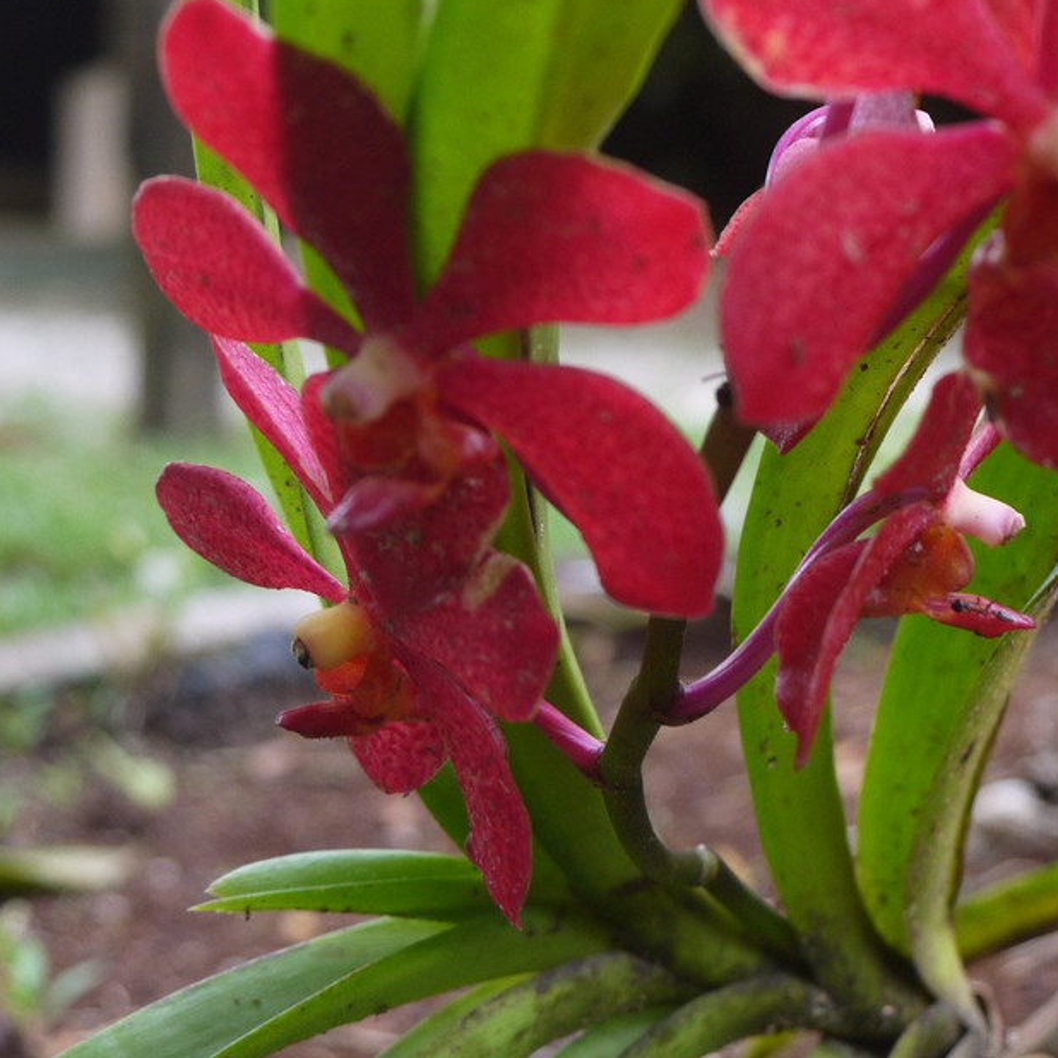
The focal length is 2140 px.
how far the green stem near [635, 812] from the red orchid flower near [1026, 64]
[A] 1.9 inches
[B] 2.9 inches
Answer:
B
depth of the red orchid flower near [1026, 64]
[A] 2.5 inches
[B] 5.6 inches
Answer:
B
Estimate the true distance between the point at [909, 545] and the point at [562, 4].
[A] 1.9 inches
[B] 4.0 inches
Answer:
A
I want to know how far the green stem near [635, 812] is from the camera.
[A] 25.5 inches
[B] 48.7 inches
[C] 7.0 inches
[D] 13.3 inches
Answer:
C
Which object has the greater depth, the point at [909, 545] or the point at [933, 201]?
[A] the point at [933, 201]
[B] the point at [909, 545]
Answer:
B
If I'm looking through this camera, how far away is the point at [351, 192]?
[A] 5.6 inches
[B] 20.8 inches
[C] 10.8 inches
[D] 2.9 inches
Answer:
A
